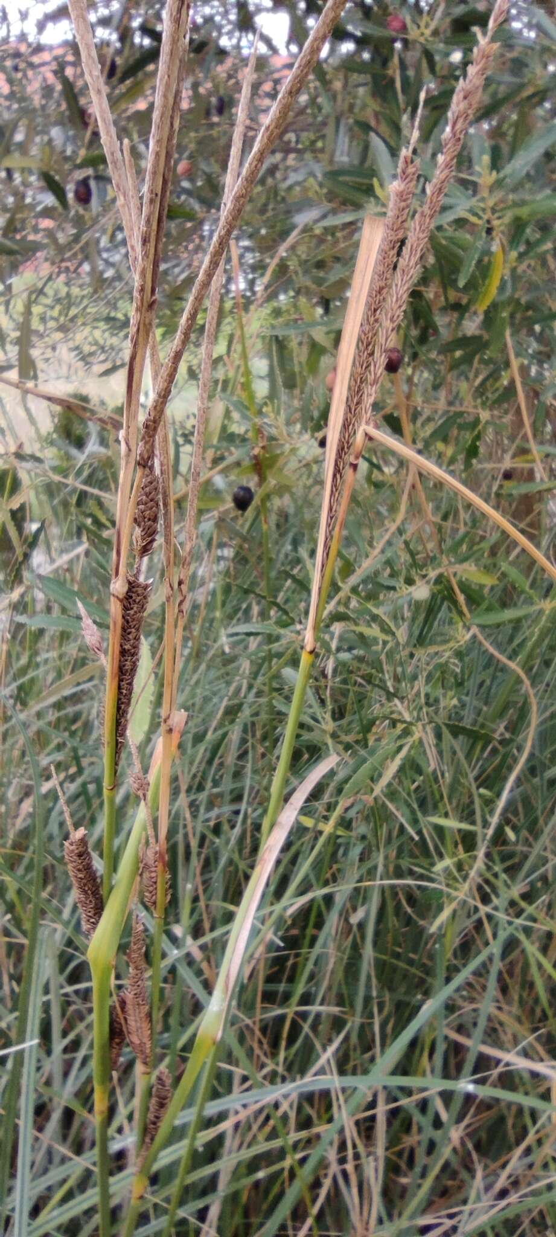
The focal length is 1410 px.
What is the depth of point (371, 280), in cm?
35.5
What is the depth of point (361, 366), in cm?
36.0
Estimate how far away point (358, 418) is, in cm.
36.7
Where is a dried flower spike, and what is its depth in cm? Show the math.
Location: (128, 655)
Opposite edges: (116, 768), (139, 580)
Span in pixels = sqrt((139 - 116)^2 + (768 - 580)^2) = 189 px
Physical span ≈ 5.0 cm
Distance = focal length * physical span / span in pixels = 1410 * 5.0 / 189 = 37.3 cm
